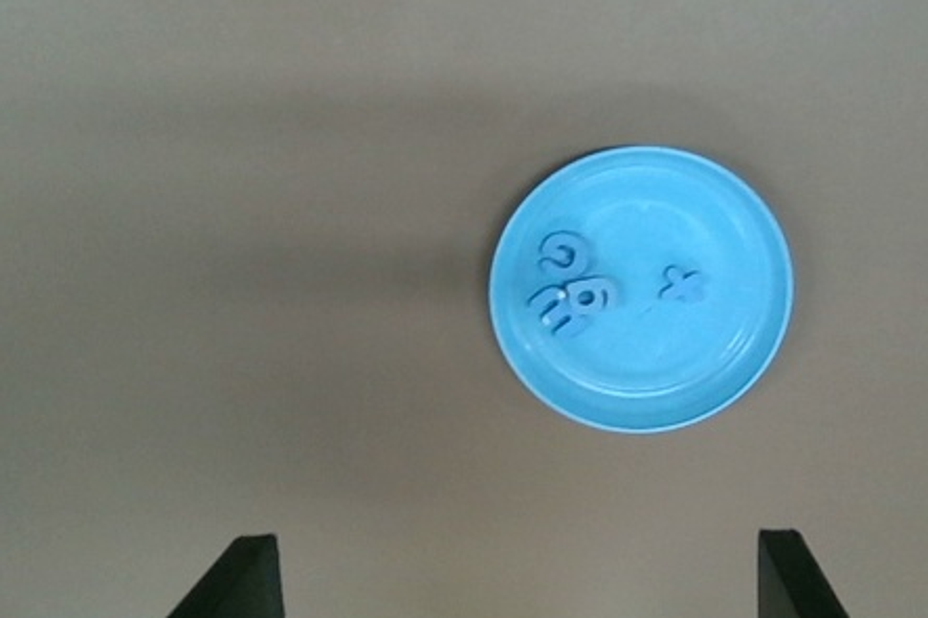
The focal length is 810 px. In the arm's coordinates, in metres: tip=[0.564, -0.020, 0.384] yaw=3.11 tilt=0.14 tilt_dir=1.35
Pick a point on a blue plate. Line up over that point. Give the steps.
Blue plate: at (639, 279)
Going straight down, the gripper lands at: (564, 195)
Offset right in the picture ~ 0.050 m
Offset up in the picture ~ -0.059 m
Picture right, in the arm's axes = (cos(yaw), sin(yaw)) = (cos(3.11), sin(3.11)) = (-1.000, 0.032)
Picture up, in the arm's axes = (-sin(yaw), cos(yaw)) = (-0.032, -1.000)
Move = offset right * picture right + offset up * picture up = 0.050 * (-1.000, 0.032) + (-0.059) * (-0.032, -1.000) = (-0.048, 0.061) m
New position = tip + move = (0.564, -0.020) + (-0.048, 0.061) = (0.516, 0.041) m
Length of the move = sqrt((-0.048)**2 + 0.061**2) = 0.078 m
Lined up before the move (within 0.02 m)? 0.078 >= 0.02, so no
